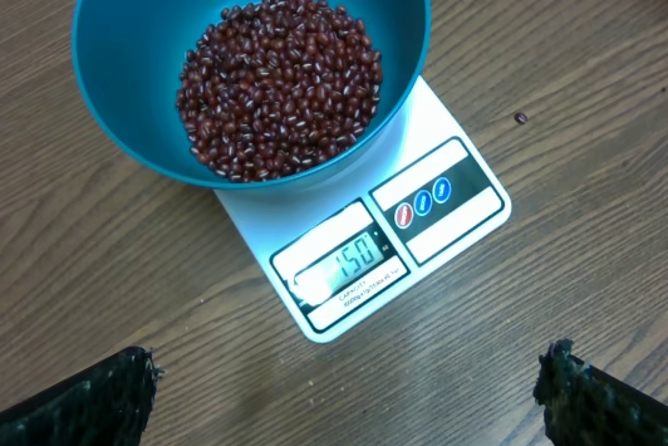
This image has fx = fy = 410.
> To center the gripper on the bowl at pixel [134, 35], go left or right?
Left
> How far must I push the gripper forward so the fingertips line up with the bowl?
16.9 centimetres
> How far forward is the scale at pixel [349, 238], measured from the fingertips along where the gripper points?
15.1 centimetres
